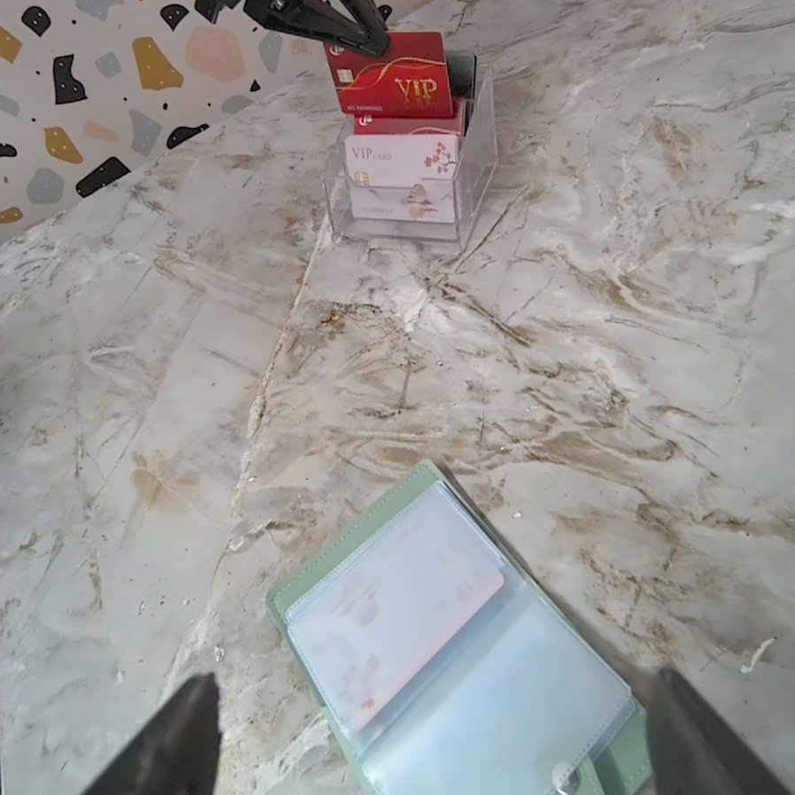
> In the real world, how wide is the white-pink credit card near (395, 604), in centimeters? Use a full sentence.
Edge to edge, the white-pink credit card near (395, 604) spans 5.6 cm.
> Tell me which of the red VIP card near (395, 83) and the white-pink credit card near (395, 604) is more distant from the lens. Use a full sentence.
For the red VIP card near (395, 83) versus the white-pink credit card near (395, 604), the deeper object is the red VIP card.
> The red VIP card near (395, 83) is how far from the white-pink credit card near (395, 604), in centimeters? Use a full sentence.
In the real scene, the white-pink credit card near (395, 604) and the red VIP card near (395, 83) are separated by 30.7 cm, point to point.
